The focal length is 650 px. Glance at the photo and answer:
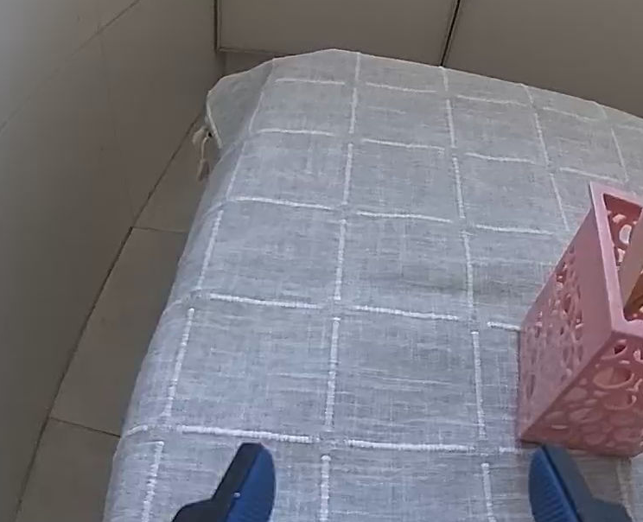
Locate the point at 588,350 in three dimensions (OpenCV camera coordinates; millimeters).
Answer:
(96, 31, 179)

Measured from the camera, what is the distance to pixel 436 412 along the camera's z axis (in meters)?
0.239

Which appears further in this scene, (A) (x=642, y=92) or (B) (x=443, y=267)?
(A) (x=642, y=92)

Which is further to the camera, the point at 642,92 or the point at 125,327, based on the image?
the point at 642,92

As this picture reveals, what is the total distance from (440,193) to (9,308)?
389mm

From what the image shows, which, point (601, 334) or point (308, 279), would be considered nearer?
point (601, 334)

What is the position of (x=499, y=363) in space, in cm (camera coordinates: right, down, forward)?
(8.8, 5.0, 26.1)

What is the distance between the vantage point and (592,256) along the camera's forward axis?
19.9 cm

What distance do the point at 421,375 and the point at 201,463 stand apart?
0.358 ft

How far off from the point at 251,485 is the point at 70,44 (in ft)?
1.638

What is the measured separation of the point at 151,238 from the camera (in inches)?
28.28

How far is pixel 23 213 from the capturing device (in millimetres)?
451

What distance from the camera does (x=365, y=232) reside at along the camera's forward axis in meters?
0.313

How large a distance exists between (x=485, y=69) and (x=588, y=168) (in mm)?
518

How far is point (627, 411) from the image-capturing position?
19.5 centimetres

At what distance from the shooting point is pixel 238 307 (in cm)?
27.1

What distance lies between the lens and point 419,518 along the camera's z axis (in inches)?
8.08
